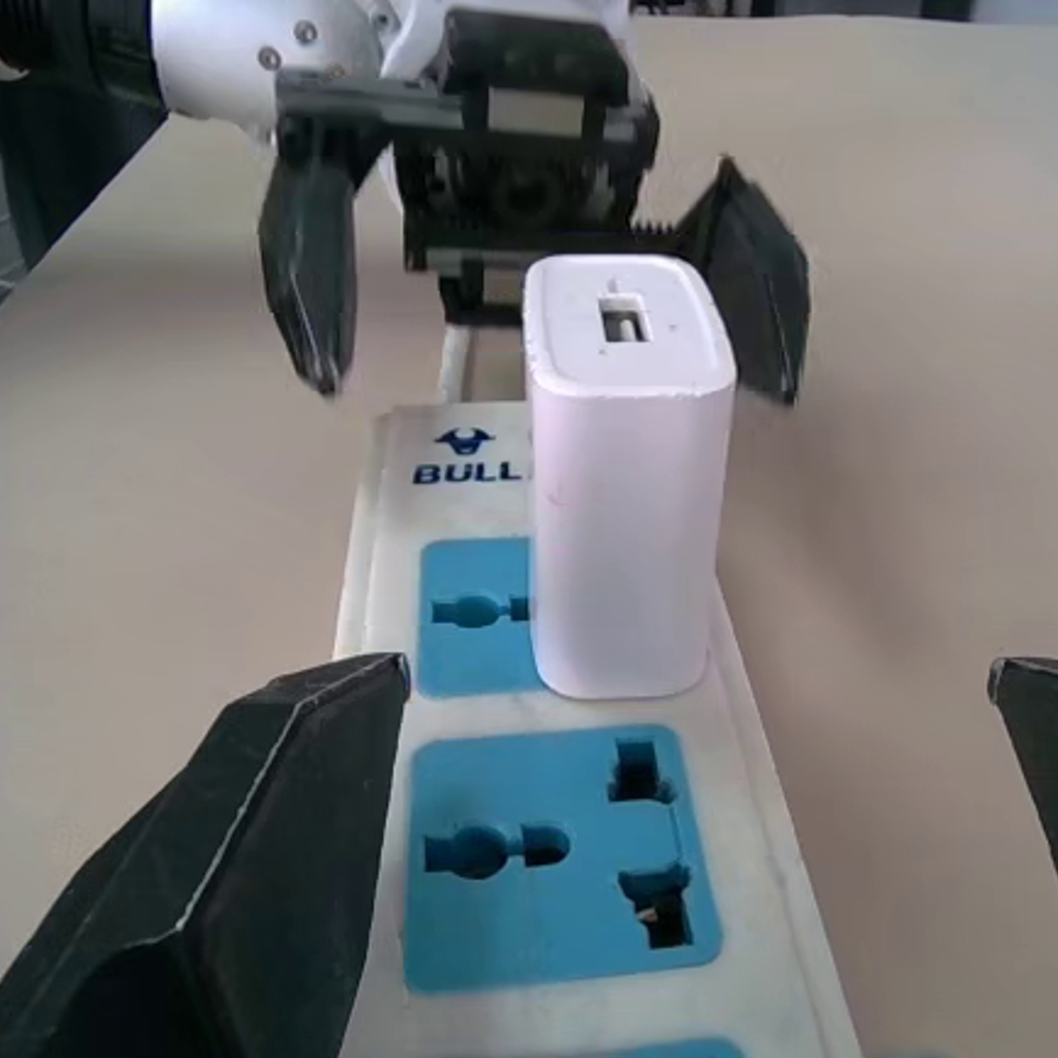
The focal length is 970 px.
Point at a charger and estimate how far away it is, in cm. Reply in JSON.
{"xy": [626, 465], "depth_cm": 11.6}
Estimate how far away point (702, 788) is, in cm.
12.6
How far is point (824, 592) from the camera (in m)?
0.206
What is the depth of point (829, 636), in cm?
19.6
